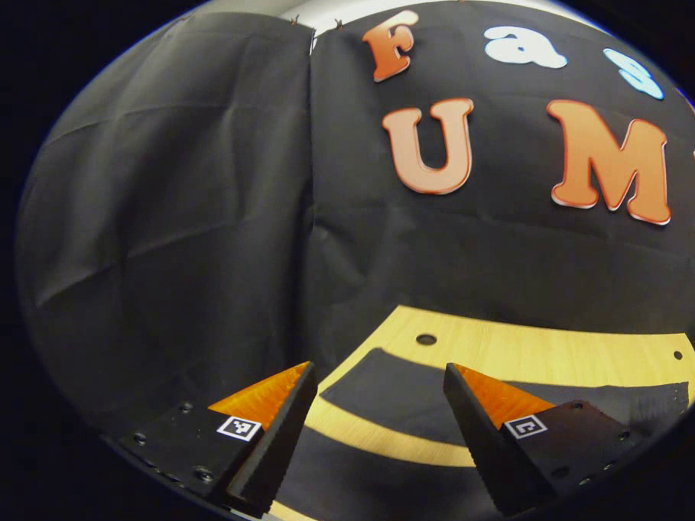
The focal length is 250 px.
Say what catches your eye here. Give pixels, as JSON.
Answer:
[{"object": "table", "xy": [578, 356]}, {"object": "jeans", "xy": [417, 398]}]

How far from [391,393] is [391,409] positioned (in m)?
0.035

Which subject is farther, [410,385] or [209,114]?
[209,114]

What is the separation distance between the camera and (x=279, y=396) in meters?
0.099

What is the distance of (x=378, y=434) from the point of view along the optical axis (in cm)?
25.4

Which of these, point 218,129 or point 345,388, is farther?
point 218,129

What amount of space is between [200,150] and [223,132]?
0.093m

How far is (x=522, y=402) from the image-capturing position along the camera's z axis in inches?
2.81

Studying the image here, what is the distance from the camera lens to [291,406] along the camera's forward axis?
9.2 cm

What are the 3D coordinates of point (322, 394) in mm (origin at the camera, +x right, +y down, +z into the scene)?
(-48, 244, 339)

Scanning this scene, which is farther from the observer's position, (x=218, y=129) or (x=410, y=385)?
(x=218, y=129)

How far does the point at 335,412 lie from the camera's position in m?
0.300

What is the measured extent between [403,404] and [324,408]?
0.121m

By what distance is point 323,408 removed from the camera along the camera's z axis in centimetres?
31.1

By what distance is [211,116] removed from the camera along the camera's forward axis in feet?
1.664

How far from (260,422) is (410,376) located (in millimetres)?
356

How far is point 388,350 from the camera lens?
44.5 centimetres

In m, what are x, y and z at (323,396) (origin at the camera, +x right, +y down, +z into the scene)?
(-0.046, 0.246, 0.334)
